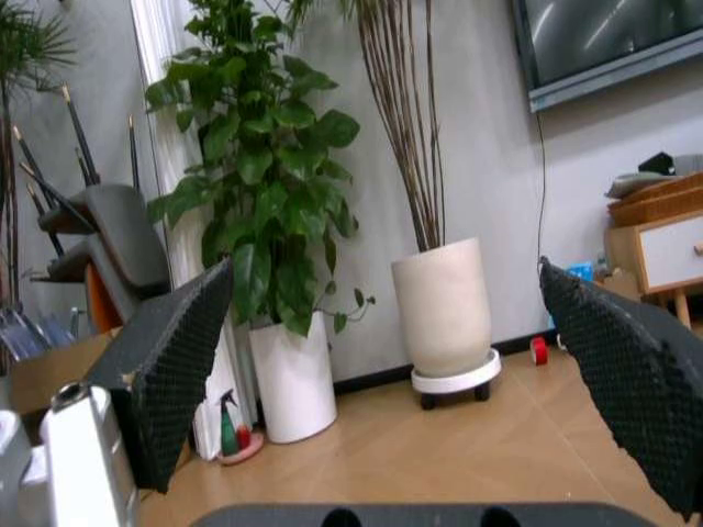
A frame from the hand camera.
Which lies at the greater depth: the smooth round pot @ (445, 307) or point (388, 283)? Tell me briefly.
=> It would be point (388, 283).
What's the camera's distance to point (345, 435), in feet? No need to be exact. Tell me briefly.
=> 5 feet, roughly.
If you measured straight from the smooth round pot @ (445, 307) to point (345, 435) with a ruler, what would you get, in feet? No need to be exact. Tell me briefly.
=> Roughly 2 feet.
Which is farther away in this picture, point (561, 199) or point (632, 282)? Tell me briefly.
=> Point (561, 199), it's more distant.
